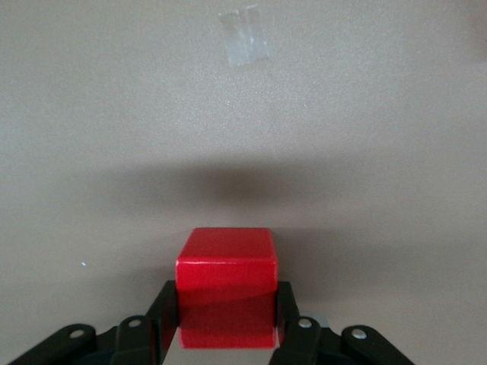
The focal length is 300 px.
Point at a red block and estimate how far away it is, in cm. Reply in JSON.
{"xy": [225, 265], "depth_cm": 13.9}
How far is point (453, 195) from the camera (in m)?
0.174
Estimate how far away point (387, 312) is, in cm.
18.7
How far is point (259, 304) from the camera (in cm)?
14.3
